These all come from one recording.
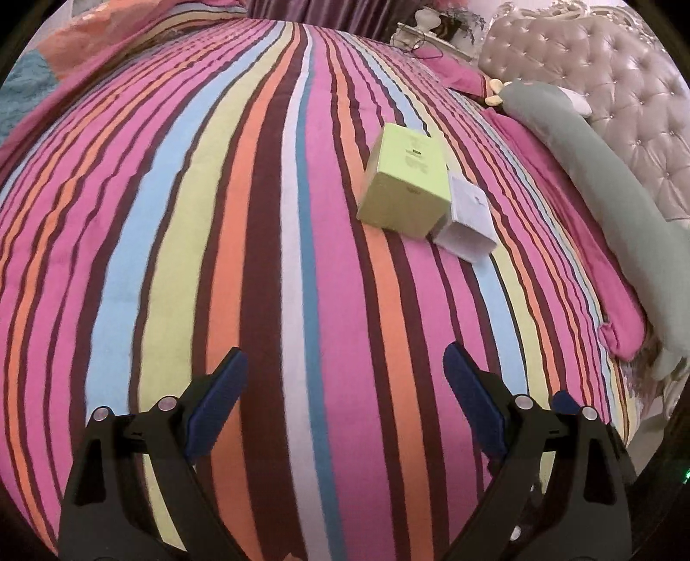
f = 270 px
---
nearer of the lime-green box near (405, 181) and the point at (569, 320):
The lime-green box near (405, 181)
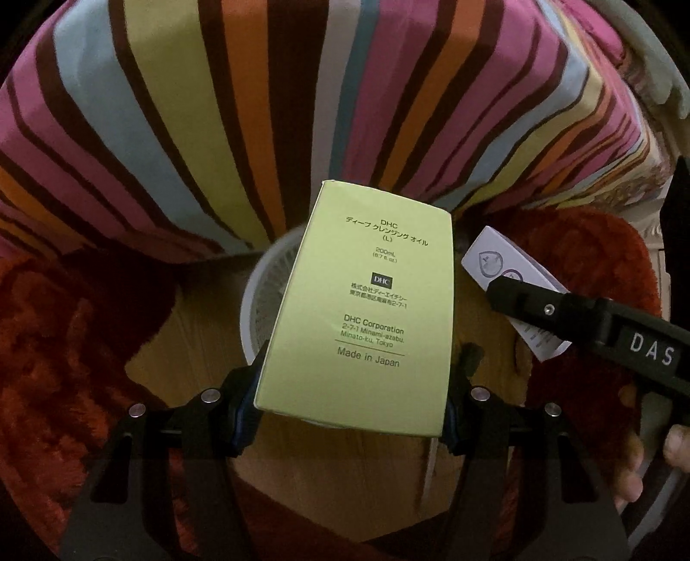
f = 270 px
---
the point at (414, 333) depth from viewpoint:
8 centimetres
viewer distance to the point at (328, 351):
7 centimetres
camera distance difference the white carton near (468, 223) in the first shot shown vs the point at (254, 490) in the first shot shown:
9 centimetres
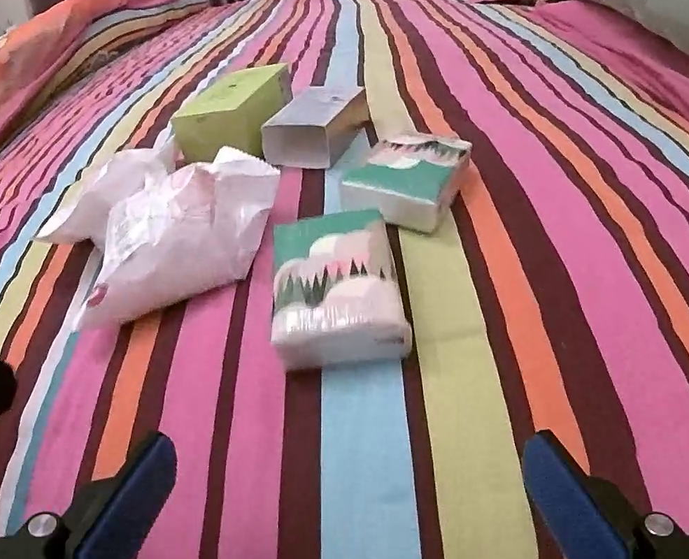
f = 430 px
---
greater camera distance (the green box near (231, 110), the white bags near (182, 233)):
The green box
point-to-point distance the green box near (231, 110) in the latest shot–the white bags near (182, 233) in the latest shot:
11 centimetres
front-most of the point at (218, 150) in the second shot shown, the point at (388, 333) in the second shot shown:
The point at (388, 333) in the second shot shown
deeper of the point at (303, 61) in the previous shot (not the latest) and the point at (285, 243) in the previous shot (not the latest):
The point at (285, 243) in the previous shot (not the latest)
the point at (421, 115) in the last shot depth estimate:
32 centimetres
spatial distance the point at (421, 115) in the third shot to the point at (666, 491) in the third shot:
30 centimetres
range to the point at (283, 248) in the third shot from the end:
16 centimetres
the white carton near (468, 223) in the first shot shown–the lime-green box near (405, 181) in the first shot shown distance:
6 centimetres
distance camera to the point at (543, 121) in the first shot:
40 centimetres
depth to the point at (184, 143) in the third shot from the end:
18 centimetres
